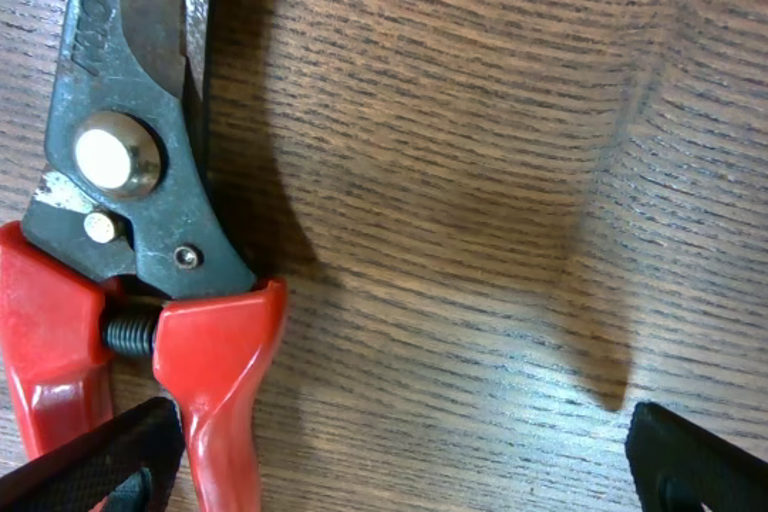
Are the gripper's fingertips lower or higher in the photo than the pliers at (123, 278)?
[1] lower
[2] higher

1

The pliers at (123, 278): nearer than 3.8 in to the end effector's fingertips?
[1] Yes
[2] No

1

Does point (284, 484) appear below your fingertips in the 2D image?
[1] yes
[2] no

1

